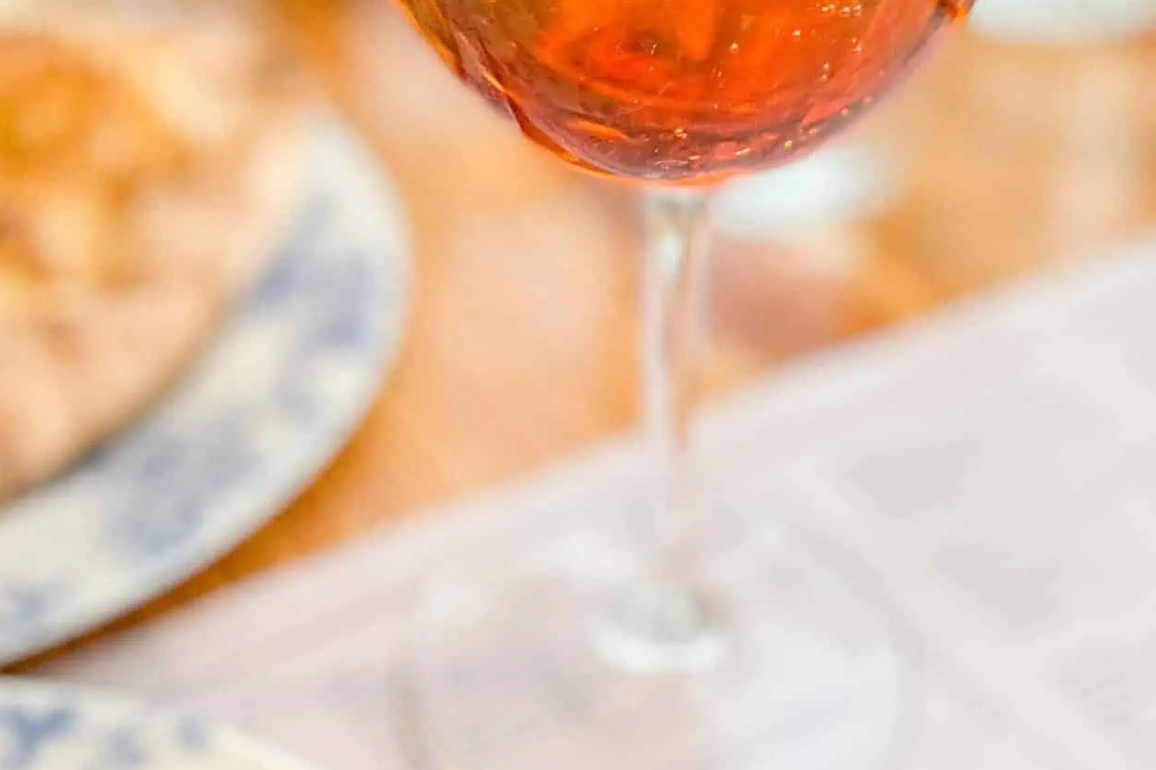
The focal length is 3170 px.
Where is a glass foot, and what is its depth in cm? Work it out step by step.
Position in the image: (659, 703)
Endpoints: (411, 708), (905, 699)
Span in pixels = sqrt((905 - 411)**2 + (708 - 699)**2) = 494 px
Physical span ~ 7.2 cm
Distance from the camera = focal length * physical span / span in pixels = 3170 * 7.2 / 494 = 46.2 cm
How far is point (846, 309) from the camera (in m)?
0.539
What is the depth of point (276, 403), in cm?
49.8
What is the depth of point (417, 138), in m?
0.600
